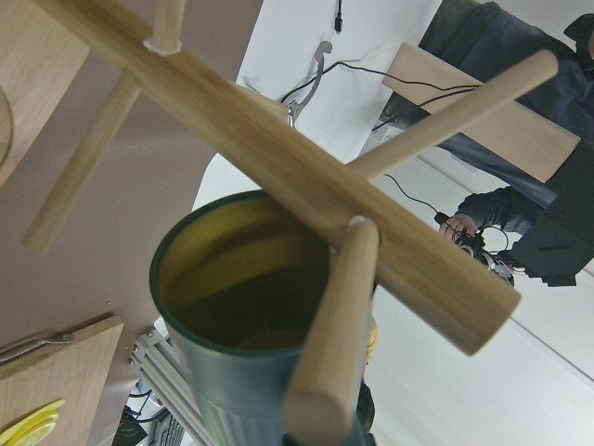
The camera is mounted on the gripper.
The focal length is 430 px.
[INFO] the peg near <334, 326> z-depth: 9.3 centimetres.
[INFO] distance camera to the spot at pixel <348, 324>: 9.4 centimetres.
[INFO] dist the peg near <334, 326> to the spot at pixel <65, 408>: 57.9 centimetres.
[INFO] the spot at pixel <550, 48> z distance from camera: 114.8 centimetres.
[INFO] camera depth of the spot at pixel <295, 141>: 15.8 centimetres.
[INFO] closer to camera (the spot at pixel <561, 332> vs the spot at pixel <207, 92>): The spot at pixel <207, 92>.
